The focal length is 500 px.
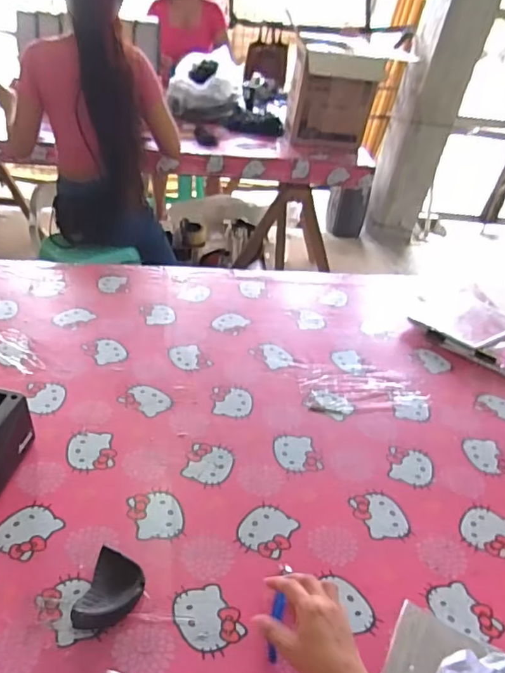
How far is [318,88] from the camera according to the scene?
211.5cm

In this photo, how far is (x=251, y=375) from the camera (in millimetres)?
930

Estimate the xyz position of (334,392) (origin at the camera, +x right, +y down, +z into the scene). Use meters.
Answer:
(0.146, 0.109, 0.927)

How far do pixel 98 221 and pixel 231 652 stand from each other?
1.609 m

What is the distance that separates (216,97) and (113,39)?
688mm

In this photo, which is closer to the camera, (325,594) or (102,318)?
(325,594)

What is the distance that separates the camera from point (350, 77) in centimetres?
207.2

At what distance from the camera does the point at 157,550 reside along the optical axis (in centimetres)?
58.9

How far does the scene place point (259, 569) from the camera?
59.4 centimetres

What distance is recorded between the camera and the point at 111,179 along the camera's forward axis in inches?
70.10

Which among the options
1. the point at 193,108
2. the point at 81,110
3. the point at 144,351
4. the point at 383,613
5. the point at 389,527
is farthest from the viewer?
the point at 193,108

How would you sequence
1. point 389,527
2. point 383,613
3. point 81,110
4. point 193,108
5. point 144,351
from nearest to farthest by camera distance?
1. point 383,613
2. point 389,527
3. point 144,351
4. point 81,110
5. point 193,108

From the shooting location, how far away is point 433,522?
0.705m

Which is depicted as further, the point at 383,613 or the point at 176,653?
the point at 383,613

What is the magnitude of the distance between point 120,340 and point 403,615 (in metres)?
0.677

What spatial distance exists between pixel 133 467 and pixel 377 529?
0.360 metres

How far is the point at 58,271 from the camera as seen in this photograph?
1.168 meters

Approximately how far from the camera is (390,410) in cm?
90.5

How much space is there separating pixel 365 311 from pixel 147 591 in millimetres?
818

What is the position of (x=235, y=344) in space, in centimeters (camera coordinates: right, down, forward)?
(-3.7, 2.3, 101.1)

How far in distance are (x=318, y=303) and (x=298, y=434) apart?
44.1 cm

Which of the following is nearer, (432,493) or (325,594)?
(325,594)

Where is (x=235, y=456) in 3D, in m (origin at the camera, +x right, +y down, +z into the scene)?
(-0.026, 0.188, 0.754)
